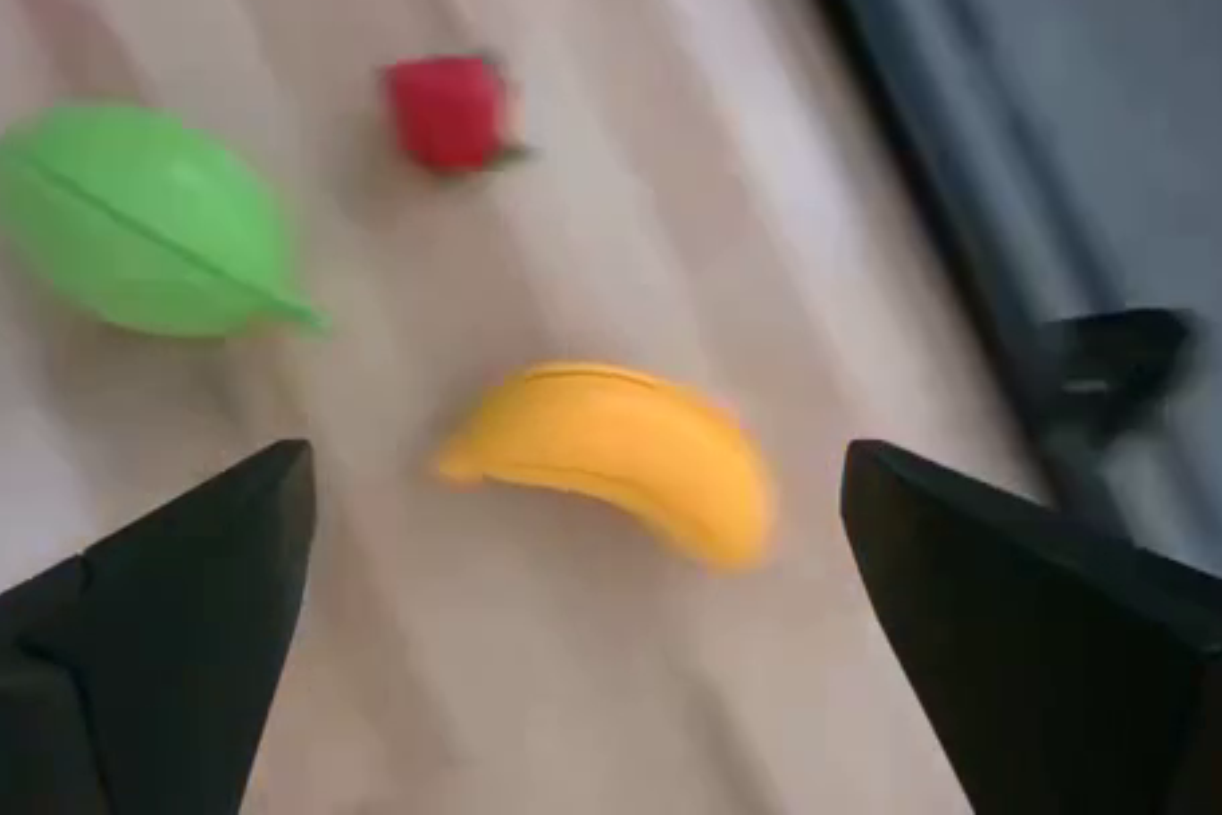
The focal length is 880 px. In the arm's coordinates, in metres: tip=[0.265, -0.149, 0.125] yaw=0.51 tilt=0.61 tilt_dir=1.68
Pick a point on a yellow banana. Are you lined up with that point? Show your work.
Yellow banana: at (593, 430)
Where the gripper would land if it went straight down: (424, 489)
Gap right in the picture: about 0.041 m
Gap up in the picture: about 0.015 m
Picture right, in the arm's axes = (cos(yaw), sin(yaw)) = (cos(0.51), sin(0.51)) = (0.873, 0.488)
Picture up, in the arm's axes = (-sin(yaw), cos(yaw)) = (-0.488, 0.873)
Move = gap right * picture right + gap up * picture up = 0.041 * (0.873, 0.488) + 0.015 * (-0.488, 0.873) = (0.028, 0.033) m
New position = tip + move = (0.265, -0.149) + (0.028, 0.033) = (0.293, -0.116) m
Distance to move = sqrt(0.028^2 + 0.033^2) = 0.043 m
Lined up (within 0.02 m)? 0.043 >= 0.02, so no
